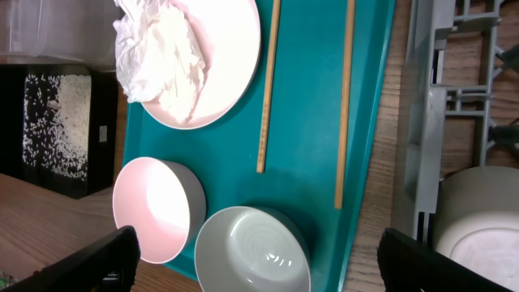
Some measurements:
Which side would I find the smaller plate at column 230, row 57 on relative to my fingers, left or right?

left

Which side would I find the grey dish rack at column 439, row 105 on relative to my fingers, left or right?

right

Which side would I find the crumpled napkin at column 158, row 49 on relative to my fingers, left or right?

left

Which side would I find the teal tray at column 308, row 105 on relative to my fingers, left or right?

right

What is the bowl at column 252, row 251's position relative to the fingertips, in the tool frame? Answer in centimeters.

0.6 left; 15.6 down; 14.2 forward

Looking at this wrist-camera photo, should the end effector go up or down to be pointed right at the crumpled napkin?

up

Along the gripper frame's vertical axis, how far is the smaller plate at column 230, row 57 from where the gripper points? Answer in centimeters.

3.9 up

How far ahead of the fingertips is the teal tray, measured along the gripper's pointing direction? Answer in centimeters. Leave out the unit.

18.2

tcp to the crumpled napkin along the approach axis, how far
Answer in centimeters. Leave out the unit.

26.2

